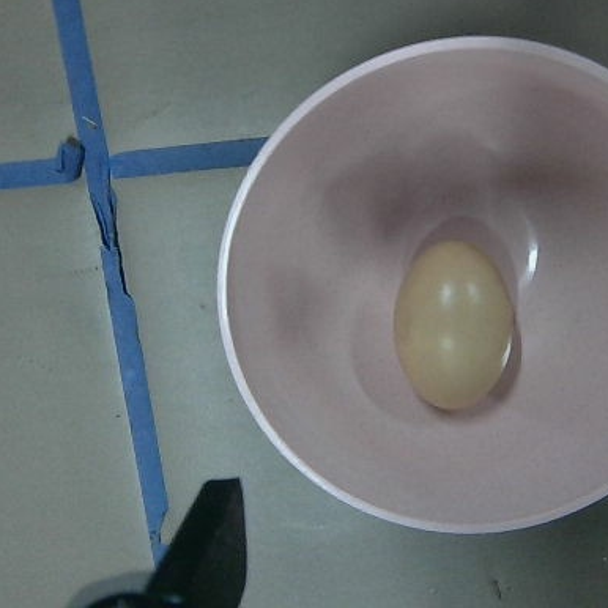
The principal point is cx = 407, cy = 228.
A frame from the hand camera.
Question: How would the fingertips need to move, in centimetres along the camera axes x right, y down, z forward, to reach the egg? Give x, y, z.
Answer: 0.4, -3.1, 8.7

